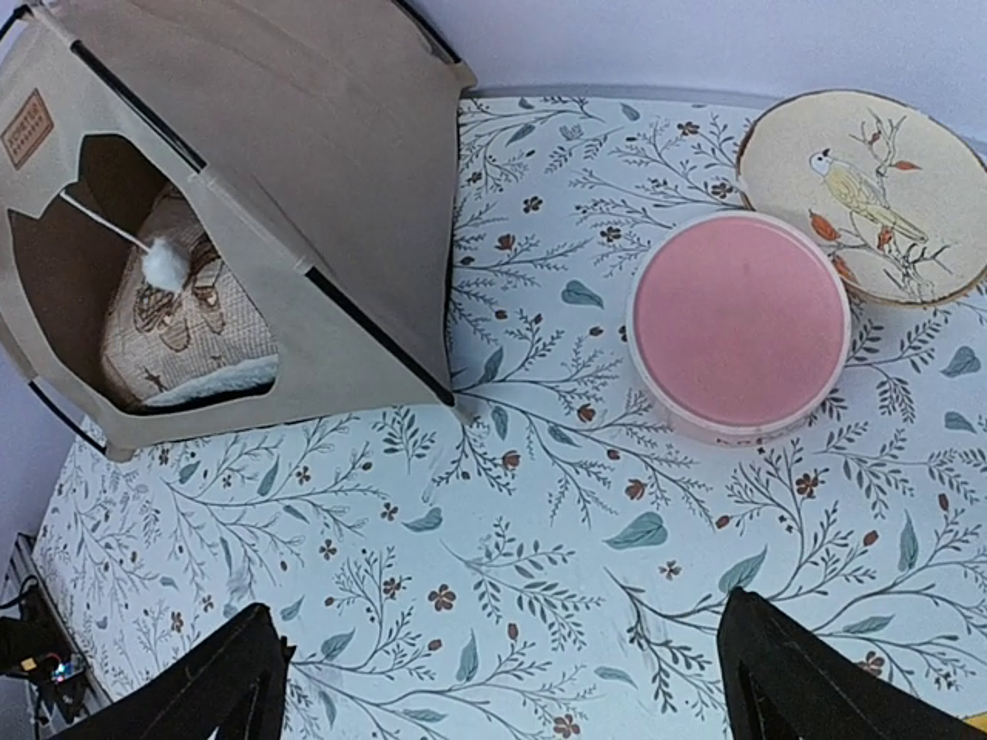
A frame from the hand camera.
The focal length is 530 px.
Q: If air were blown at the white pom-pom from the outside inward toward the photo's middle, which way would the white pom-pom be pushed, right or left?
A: Right
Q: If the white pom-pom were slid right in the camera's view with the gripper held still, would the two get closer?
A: Yes
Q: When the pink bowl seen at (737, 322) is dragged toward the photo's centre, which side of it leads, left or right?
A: Left
